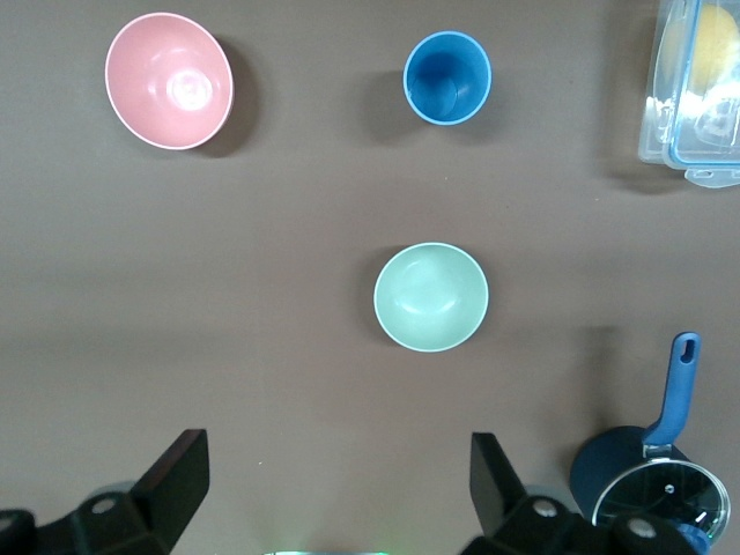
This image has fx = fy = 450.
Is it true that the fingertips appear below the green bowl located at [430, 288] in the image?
Yes.
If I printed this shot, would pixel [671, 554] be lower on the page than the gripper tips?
Yes.
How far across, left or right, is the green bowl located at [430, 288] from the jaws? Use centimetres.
8.8 cm right or so.
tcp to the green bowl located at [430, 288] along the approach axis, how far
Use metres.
Approximately 0.411 m.
